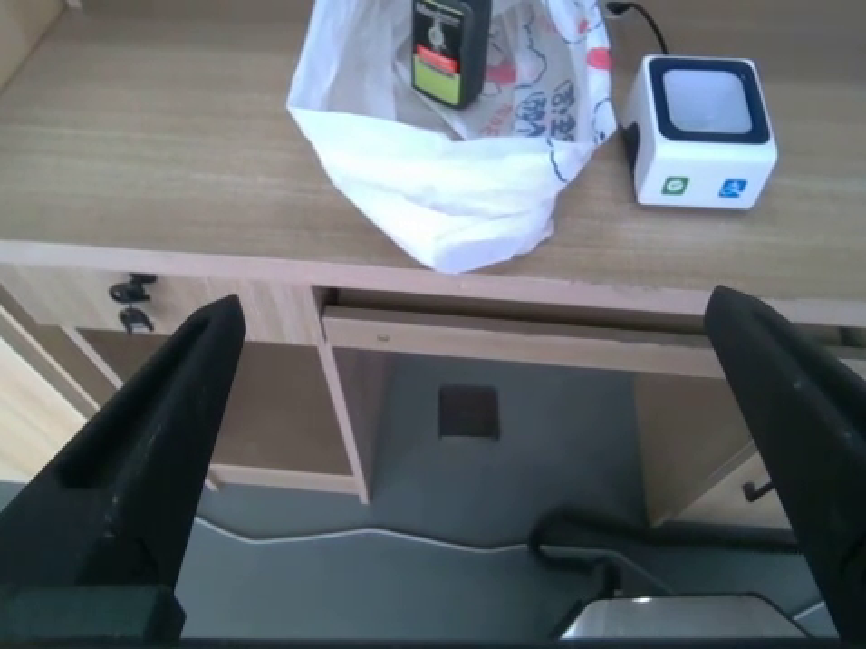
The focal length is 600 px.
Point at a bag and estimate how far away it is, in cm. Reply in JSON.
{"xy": [455, 178], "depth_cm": 41.3}
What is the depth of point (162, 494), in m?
0.09
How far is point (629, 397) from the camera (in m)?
1.20
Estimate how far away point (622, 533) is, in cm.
105.4
